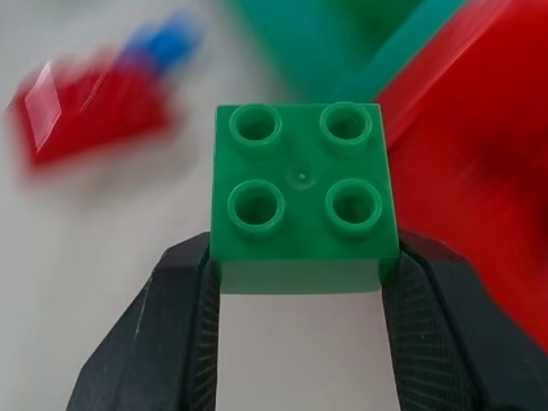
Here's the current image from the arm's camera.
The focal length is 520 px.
<question>how wide the green block @ (302, 206) is? Use mm. A rough figure will do.</question>
<answer>31</answer>
<question>I'm trying to tell which is farther from the camera, the green block @ (302, 206) or the red block @ (73, 110).</question>
<answer>red block</answer>
<question>Give an estimate of the overall length of the red block @ (73, 110). Use mm. A rough figure will do.</question>
<answer>56</answer>
